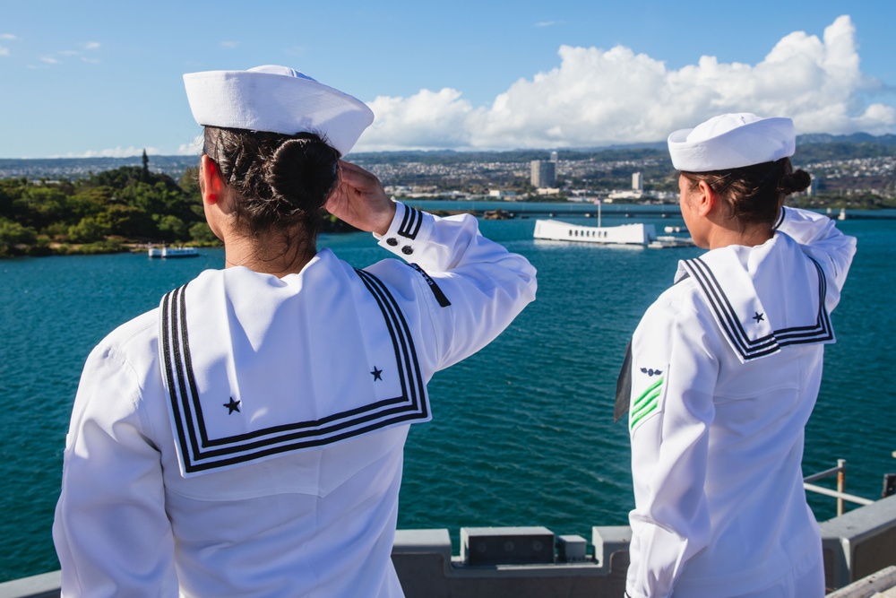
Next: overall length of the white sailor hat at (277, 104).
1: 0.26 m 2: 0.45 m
1
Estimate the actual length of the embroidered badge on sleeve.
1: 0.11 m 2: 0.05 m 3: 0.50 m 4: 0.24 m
1
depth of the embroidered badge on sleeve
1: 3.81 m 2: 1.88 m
2
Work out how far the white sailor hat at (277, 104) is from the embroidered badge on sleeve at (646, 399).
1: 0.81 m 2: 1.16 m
1
